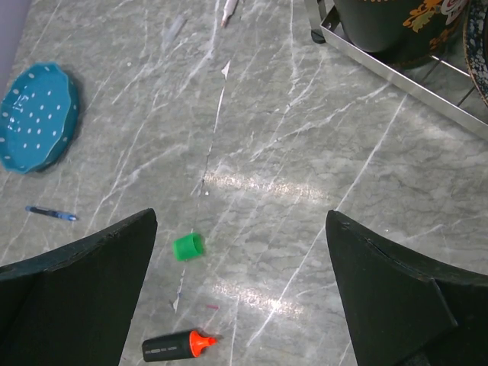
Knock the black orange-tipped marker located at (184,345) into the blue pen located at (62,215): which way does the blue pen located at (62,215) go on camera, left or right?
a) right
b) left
b
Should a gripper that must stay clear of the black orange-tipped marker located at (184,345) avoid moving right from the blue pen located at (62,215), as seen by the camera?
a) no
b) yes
b
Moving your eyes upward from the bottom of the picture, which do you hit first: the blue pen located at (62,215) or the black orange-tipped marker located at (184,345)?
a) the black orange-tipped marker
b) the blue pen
a
